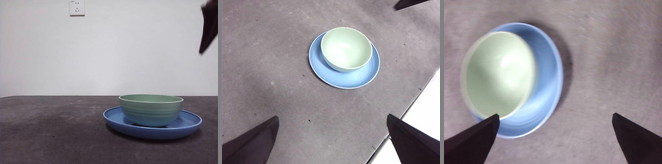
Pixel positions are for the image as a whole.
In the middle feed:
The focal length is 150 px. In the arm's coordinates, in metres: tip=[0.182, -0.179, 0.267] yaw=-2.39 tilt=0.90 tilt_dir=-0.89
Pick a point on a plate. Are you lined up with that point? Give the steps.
Plate: pixel (334, 77)
Going straight down, the gripper lands at: (324, 155)
Offset right in the image: about 0.022 m
Offset up in the image: about 0.193 m
Image right, in the arm's axes = (cos(yaw), sin(yaw)) = (cos(-2.39), sin(-2.39)) = (-0.731, -0.683)
Image up, in the arm's axes = (-sin(yaw), cos(yaw)) = (0.683, -0.731)
Move = offset right * image right + offset up * image up = 0.022 * (-0.731, -0.683) + 0.193 * (0.683, -0.731) = (0.116, -0.156) m
New position = tip + move = (0.182, -0.179) + (0.116, -0.156) = (0.298, -0.335) m
Distance to move = sqrt(0.116^2 + (-0.156)^2) = 0.194 m
Lined up (within 0.02 m)? 0.194 >= 0.02, so no
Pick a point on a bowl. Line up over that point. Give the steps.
Bowl: pixel (346, 49)
Going straight down, the gripper lands at: (324, 155)
Offset right in the image: about 0.059 m
Offset up in the image: about 0.287 m
Image right, in the arm's axes = (cos(yaw), sin(yaw)) = (cos(-2.39), sin(-2.39)) = (-0.731, -0.683)
Image up, in the arm's axes = (-sin(yaw), cos(yaw)) = (0.683, -0.731)
Move = offset right * image right + offset up * image up = 0.059 * (-0.731, -0.683) + 0.287 * (0.683, -0.731) = (0.153, -0.250) m
New position = tip + move = (0.182, -0.179) + (0.153, -0.250) = (0.335, -0.429) m
Distance to move = sqrt(0.153^2 + (-0.250)^2) = 0.293 m
Lined up already (within 0.02 m)? 0.293 >= 0.02, so no
